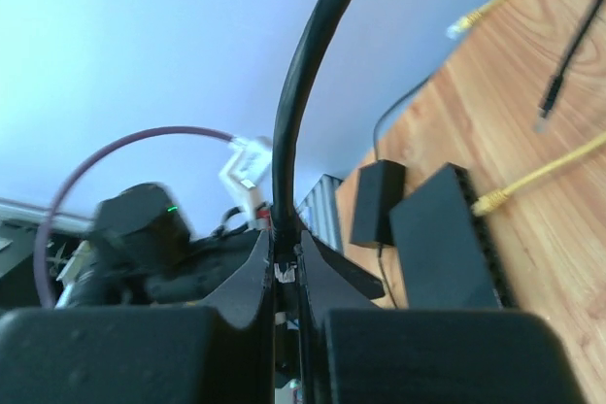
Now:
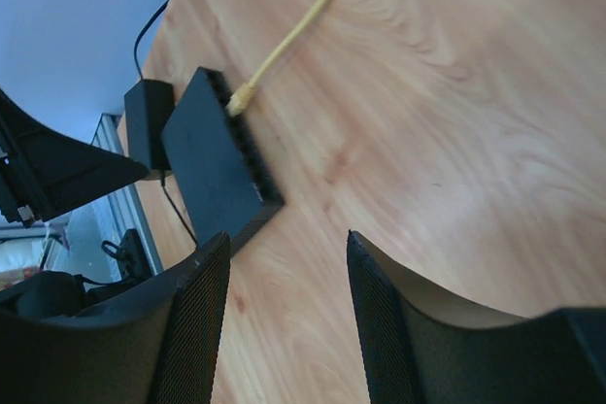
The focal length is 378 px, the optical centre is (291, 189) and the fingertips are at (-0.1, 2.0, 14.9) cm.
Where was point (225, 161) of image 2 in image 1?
[463, 258]
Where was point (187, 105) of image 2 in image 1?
[427, 194]
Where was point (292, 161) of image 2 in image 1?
[542, 279]
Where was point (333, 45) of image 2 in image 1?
out of view
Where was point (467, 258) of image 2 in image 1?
out of view
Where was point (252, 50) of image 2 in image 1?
[508, 159]
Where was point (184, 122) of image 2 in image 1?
[419, 209]
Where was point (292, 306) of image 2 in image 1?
out of view
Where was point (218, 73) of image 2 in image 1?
[464, 170]
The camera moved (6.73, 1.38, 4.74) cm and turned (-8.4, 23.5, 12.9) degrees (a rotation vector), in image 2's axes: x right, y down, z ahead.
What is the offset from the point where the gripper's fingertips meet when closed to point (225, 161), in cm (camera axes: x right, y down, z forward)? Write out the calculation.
Same point in image 1: (463, 258)
Lens distortion: small
Without the rotation = (463, 258) rotated by (8.4, -23.5, -12.9) degrees = (301, 178)
Disparity in x = 301 − 225 = 76 px
Pixels from centre = 301 − 291 = 10 px
Depth = (focal length × move right − pixels from centre × move ahead) / disparity = (378 × 6.73 − 10 × 4.74) / 76 = (2543.94 − 47.4) / 76 = 2496.54 / 76 = 32.8 cm
Right of the camera = (x − centre x) × depth / focal length = (225 − 291) × 32.8 / 378 = -5.7 cm
Down from the camera = (y − centre y) × depth / focal length = (161 − 189) × 32.8 / 378 = -2.4 cm
Offset = (right, down, depth) − fingertips = (-5.7, -2.4, 32.8) − (-0.1, 2.0, 14.9) = (-5.6, -4.4, 17.9) cm
Between the fingers? no
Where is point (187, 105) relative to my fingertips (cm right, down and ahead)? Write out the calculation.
Same point in image 1: (427, 194)
Lens distortion: small
Without the rotation = (427, 194) rotated by (8.4, -23.5, -12.9) degrees = (260, 127)
Disparity in x = 260 − 187 = 73 px
Pixels from centre = 260 − 291 = -31 px
Depth = (focal length × move right − pixels from centre × move ahead) / disparity = (378 × 6.73 − (-31) × 4.74) / 73 = (2543.94 − (-146.94)) / 73 = 2690.88 / 73 = 36.9 cm
Right of the camera = (x − centre x) × depth / focal length = (187 − 291) × 36.9 / 378 = -10.2 cm
Down from the camera = (y − centre y) × depth / focal length = (105 − 189) × 36.9 / 378 = -8.2 cm
Offset = (right, down, depth) − fingertips = (-10.2, -8.2, 36.9) − (-0.1, 2.0, 14.9) = (-10.1, -10.2, 22.0) cm
Between the fingers? no
